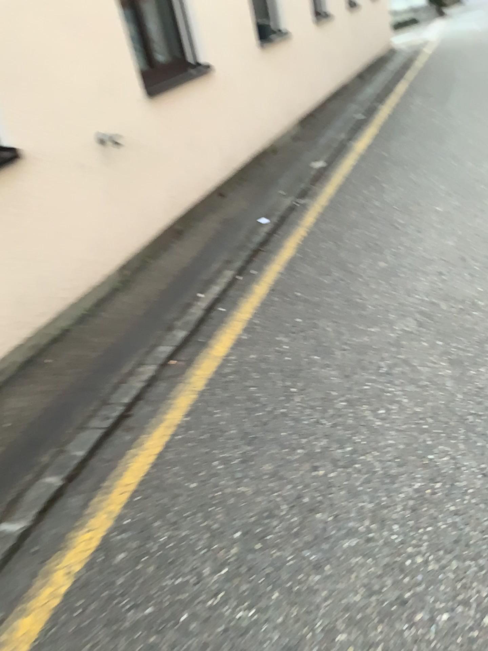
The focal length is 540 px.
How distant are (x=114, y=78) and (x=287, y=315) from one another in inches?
76.7

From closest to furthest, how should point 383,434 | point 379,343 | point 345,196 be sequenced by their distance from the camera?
point 383,434 → point 379,343 → point 345,196

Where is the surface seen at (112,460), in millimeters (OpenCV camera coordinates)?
(-508, 550, 2109)

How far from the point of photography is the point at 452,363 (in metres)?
2.15

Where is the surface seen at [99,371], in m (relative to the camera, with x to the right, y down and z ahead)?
(-0.70, 0.26, 2.65)

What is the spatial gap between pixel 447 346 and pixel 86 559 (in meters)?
1.59

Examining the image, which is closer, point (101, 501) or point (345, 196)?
point (101, 501)

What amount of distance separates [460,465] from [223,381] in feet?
3.56

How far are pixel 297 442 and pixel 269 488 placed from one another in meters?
0.23

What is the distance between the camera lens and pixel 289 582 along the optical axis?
1467mm

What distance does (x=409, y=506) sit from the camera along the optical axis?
1.59 m

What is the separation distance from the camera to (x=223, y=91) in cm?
493

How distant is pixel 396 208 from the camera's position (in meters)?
3.89

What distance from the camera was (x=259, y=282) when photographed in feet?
10.9

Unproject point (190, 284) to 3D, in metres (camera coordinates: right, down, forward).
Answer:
(-0.33, -0.21, 3.43)

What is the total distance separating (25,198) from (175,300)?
0.99m

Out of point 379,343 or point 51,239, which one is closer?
point 379,343

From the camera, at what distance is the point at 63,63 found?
10.0 ft

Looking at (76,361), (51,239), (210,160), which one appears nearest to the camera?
(76,361)

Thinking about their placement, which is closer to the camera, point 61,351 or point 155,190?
point 61,351

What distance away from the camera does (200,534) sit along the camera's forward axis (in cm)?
169

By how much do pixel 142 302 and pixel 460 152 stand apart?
325 centimetres

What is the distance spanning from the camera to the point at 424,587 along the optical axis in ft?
4.46
